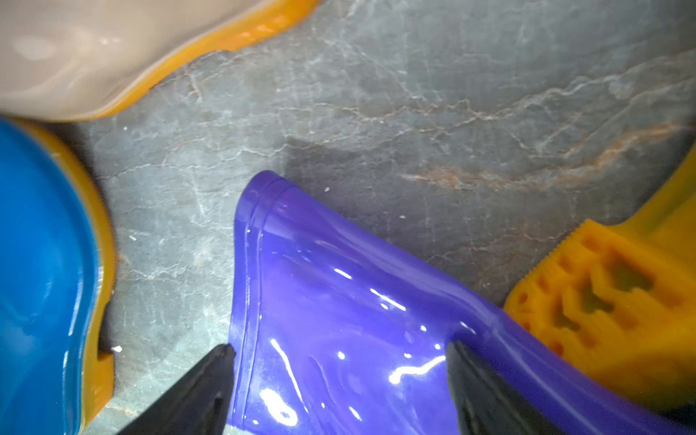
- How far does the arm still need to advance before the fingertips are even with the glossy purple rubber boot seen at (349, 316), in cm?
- 2.7 cm from the fingertips.
